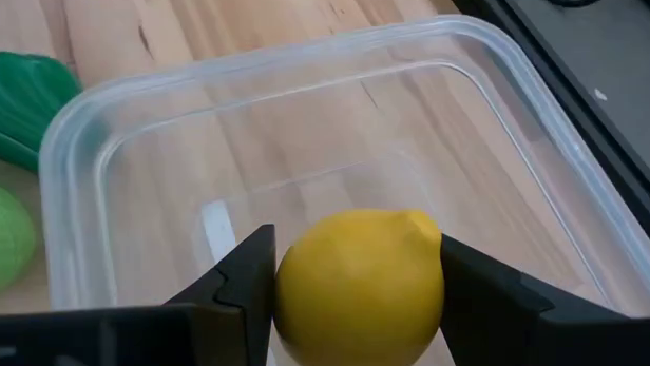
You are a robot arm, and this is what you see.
camera-nearest of the spot at (194, 131) and the yellow lemon @ (359, 283) - the yellow lemon @ (359, 283)
more distant of the spot at (137, 275) / the spot at (396, 170) - the spot at (396, 170)
the yellow lemon @ (359, 283) to the spot at (426, 108) dist - 15.4 centimetres
the spot at (75, 138)/the spot at (638, 209) closer to camera - the spot at (75, 138)
the spot at (426, 108) depth - 20.7 centimetres
the open tupperware @ (553, 220) camera distance - 18.9 centimetres
range to the spot at (397, 118) - 20.2 centimetres
Euclidean the open tupperware @ (553, 220)–the spot at (137, 275) - 21.4 centimetres
